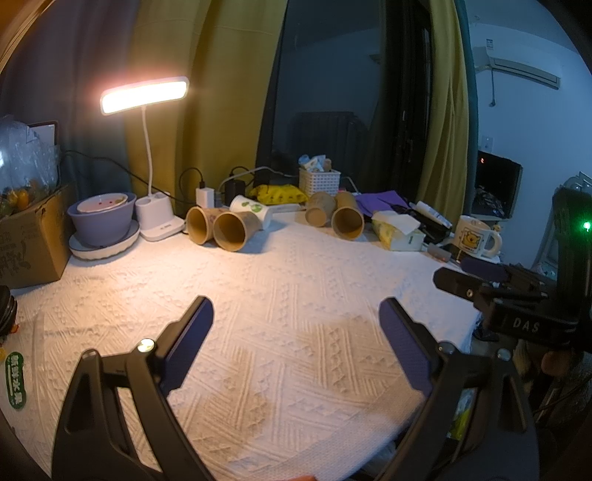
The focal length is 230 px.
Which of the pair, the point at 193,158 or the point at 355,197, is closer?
the point at 193,158

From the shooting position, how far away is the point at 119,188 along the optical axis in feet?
1.300

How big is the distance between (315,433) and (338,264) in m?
0.294

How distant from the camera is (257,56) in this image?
1.368 feet

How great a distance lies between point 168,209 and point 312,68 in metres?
0.706

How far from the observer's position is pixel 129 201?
0.370 metres

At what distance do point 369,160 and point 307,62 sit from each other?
636 mm

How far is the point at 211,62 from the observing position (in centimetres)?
37.5

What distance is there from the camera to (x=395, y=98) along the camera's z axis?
99.5 centimetres

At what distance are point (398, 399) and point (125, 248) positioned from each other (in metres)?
0.482

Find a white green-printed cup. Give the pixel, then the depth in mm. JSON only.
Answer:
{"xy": [261, 216], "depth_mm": 482}

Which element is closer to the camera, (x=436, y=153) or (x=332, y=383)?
(x=332, y=383)

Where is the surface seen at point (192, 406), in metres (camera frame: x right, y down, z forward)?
(-0.090, 0.147, 0.145)

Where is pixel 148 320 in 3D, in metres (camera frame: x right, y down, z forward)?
(-0.180, 0.099, 0.225)

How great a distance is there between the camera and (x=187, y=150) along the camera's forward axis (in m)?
0.470

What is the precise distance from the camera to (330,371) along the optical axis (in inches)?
7.98

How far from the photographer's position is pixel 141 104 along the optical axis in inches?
10.10

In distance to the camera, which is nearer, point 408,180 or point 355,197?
point 355,197
